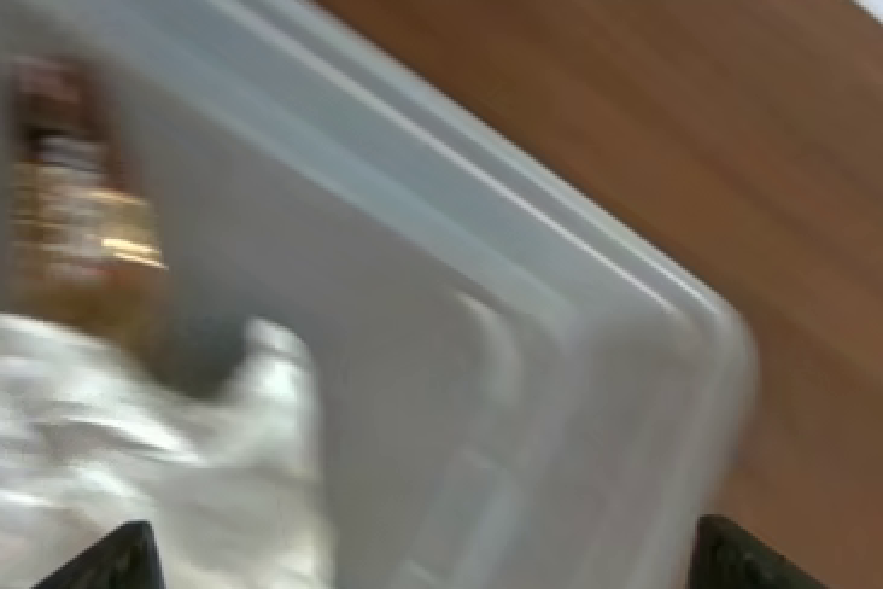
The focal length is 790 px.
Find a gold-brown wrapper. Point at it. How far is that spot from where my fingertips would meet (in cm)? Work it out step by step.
Where the fingertips would meet: at (425, 565), depth ≈ 9.5 cm
Gold-brown wrapper: at (83, 213), depth ≈ 24.7 cm
Forward = object depth - fingertip depth = 24.7 - 9.5 = 15.2 cm
Right of the fingertips ≈ -11.0 cm
Down from the fingertips ≈ -5.7 cm
Straight-line distance = √(forward² + right² + down²) = √(15.2² + (-11.0)² + (-5.7)²) = 19.6 cm
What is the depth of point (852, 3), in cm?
36.1
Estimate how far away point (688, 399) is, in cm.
33.4
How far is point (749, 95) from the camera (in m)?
0.345
